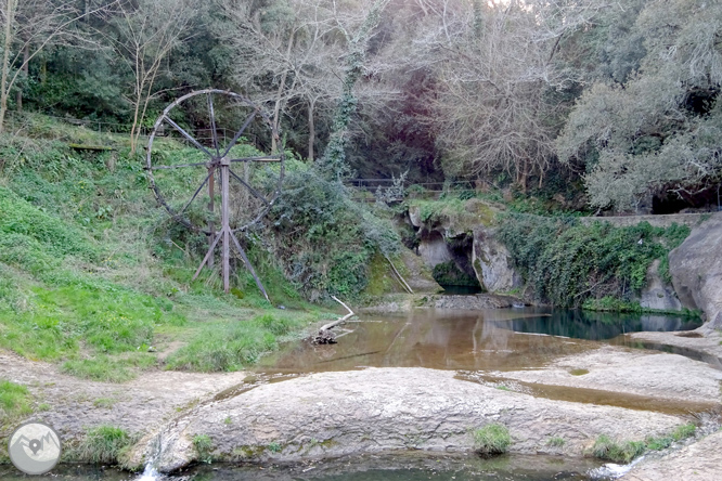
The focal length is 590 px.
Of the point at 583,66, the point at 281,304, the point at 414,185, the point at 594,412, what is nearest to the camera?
the point at 594,412

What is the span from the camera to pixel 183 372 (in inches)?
415

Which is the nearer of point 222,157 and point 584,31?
point 222,157

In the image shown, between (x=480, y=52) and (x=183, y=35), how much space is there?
13.8m

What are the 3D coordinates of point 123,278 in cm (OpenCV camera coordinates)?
(-607, 98, 1515)

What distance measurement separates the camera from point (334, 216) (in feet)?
71.7

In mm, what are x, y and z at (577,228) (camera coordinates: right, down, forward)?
(8644, -498, 23734)

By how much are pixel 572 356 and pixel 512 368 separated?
1917 mm

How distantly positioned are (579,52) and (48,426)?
26.5m

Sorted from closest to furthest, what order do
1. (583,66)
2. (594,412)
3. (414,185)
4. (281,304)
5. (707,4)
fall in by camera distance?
(594,412) < (707,4) < (281,304) < (583,66) < (414,185)

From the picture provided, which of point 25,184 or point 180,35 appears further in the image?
point 180,35

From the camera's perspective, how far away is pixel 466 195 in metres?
30.6

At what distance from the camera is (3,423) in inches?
301

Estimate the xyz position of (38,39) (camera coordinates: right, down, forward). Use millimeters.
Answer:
(-11855, -7392, 21828)

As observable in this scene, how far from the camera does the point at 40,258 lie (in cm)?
1396

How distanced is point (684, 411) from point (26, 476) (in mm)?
8886

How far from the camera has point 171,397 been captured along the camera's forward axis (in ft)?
29.3

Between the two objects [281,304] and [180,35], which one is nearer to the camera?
[281,304]

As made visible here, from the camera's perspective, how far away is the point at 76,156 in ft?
69.4

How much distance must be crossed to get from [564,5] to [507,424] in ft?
78.5

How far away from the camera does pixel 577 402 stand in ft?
29.5

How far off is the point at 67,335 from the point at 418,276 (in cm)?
1488

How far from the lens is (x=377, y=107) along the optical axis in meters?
30.0
